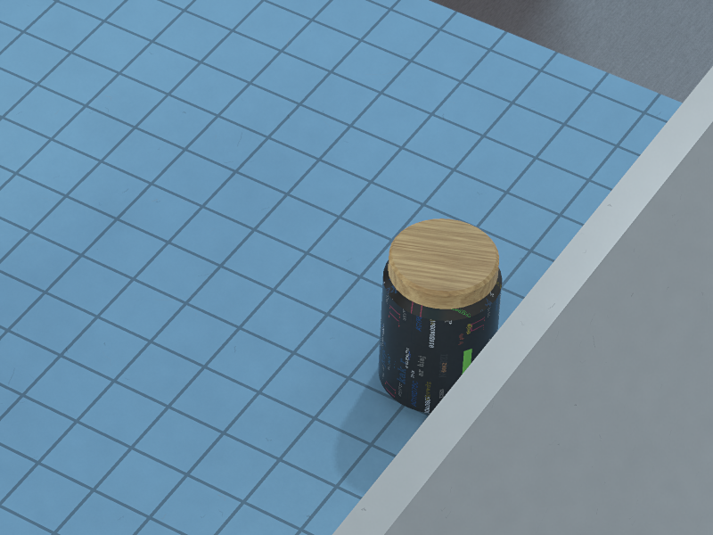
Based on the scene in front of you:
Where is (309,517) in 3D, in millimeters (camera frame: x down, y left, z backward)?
(148, 28, -1802)

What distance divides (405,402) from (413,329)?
6.5cm

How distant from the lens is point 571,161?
6.670ft

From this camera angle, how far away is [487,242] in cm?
182.0

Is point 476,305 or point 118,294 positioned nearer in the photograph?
point 476,305

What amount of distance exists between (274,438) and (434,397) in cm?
10.0

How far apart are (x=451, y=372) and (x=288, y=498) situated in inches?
4.92

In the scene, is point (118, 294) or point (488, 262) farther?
point (118, 294)

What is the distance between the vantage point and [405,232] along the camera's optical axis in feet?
5.99

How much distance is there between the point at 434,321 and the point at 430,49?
361mm

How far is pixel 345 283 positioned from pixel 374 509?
55.3cm

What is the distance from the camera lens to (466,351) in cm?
182.4

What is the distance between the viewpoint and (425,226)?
6.000 ft

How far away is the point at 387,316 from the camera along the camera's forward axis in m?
1.83

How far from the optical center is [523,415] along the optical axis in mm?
1509

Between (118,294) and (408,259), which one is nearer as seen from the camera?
(408,259)

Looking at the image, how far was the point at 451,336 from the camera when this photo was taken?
181.0 cm

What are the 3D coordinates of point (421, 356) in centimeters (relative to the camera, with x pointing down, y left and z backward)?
(5.3, -3.9, -182.4)

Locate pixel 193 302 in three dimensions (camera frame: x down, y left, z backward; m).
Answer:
(0.022, 0.103, -1.927)

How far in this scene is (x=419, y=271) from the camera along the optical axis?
1801 mm

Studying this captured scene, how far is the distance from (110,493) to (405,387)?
19.1 cm
